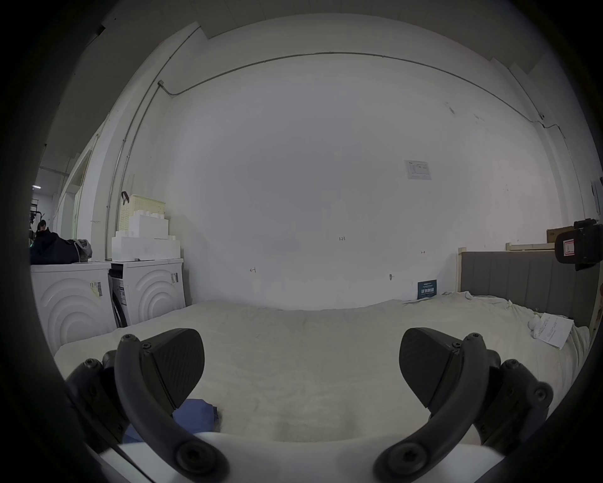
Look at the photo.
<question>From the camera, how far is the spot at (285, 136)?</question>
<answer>~1287 millimeters</answer>
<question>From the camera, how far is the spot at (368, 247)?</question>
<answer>~1174 millimeters</answer>
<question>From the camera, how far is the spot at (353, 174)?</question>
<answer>~1210 millimeters</answer>
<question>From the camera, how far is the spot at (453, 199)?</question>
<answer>~1095 millimeters</answer>
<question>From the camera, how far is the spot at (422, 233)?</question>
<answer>~1127 millimeters</answer>
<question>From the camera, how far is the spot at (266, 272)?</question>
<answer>~1251 millimeters</answer>
